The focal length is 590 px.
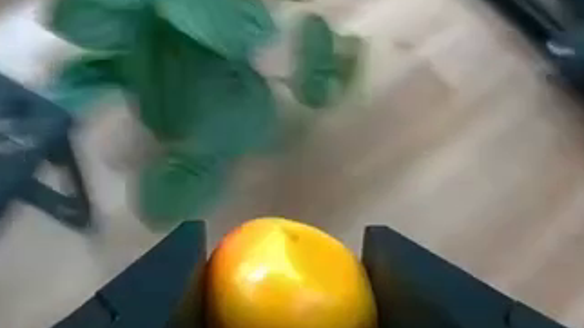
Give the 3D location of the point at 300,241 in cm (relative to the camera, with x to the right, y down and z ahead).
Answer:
(0.1, 1.2, 9.4)

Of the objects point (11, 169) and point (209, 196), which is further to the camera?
point (209, 196)

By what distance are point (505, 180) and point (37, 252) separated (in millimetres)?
326

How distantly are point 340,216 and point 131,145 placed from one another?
151 mm

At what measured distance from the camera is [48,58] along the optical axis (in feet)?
1.350

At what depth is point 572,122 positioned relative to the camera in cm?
46.9

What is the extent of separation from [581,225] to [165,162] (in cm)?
29.9

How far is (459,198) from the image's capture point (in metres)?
0.426

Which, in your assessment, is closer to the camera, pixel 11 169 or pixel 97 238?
pixel 11 169

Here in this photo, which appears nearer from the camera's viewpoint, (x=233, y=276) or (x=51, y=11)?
(x=233, y=276)

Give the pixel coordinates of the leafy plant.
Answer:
(189, 44)

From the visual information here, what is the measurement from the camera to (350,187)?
41.5 centimetres

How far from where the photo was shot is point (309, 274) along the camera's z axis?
0.296 ft

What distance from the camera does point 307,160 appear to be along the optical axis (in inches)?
16.42

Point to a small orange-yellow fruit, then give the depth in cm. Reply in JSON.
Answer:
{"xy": [292, 308], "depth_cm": 8.7}

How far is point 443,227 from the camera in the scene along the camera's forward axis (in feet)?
1.362

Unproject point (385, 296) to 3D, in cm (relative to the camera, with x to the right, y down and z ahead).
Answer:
(1.4, 2.1, 9.4)

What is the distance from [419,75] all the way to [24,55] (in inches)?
11.68

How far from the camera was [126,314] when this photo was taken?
0.070m
